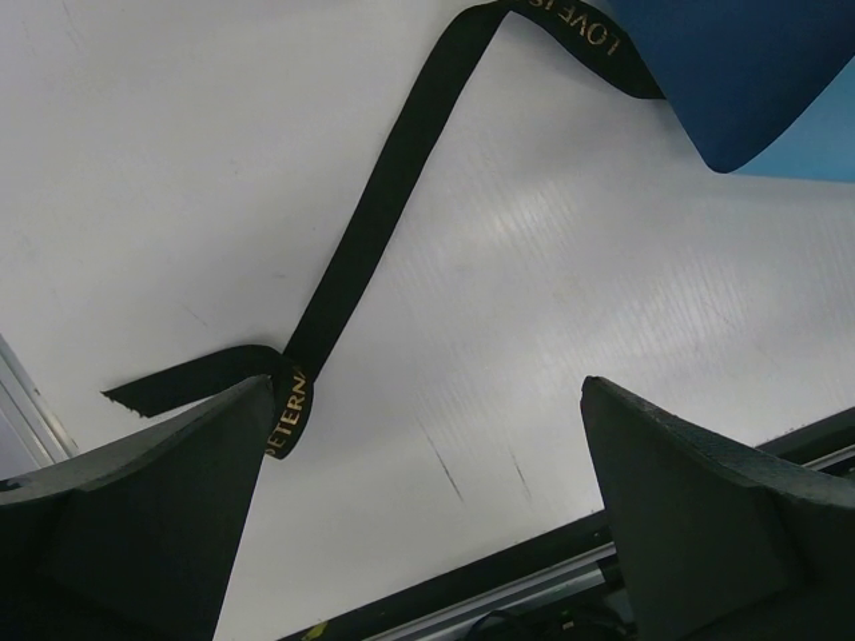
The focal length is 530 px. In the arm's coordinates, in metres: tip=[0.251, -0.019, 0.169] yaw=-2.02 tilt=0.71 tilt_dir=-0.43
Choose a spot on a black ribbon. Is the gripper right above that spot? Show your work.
Black ribbon: at (585, 32)
Spot straight below the gripper: (433, 312)
Gap right in the image ≈ 0.075 m
Gap up in the image ≈ 0.143 m
Image right, in the arm's axes = (cos(yaw), sin(yaw)) = (cos(-2.02), sin(-2.02)) = (-0.434, -0.901)
Image up, in the arm's axes = (-sin(yaw), cos(yaw)) = (0.901, -0.434)
Move = gap right * image right + gap up * image up = 0.075 * (-0.434, -0.901) + 0.143 * (0.901, -0.434) = (0.096, -0.130) m
Goal = tip + move = (0.251, -0.019) + (0.096, -0.130) = (0.347, -0.149) m
Length of the move = sqrt(0.096^2 + (-0.130)^2) = 0.162 m
Lined up (within 0.02 m)? 0.162 >= 0.02, so no
